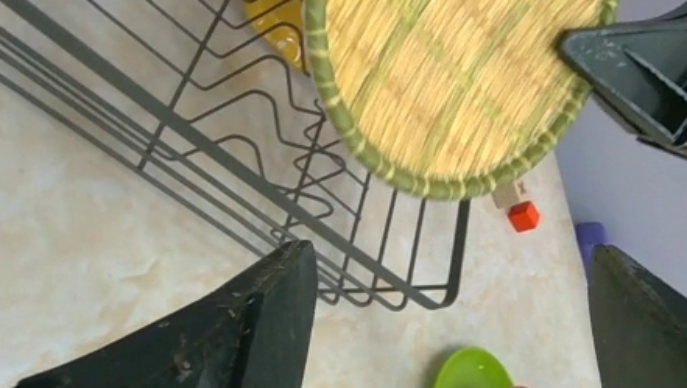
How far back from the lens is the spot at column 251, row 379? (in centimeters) 11 centimeters, roughly.
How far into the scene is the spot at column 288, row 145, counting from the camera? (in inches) I'd say 21 inches.
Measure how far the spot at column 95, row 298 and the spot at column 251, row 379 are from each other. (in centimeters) Around 32 centimeters, point to point.
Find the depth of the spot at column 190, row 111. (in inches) 19 inches, roughly.
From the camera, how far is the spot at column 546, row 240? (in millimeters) It's about 821 millimeters away.
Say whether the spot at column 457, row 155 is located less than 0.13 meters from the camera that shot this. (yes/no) No.
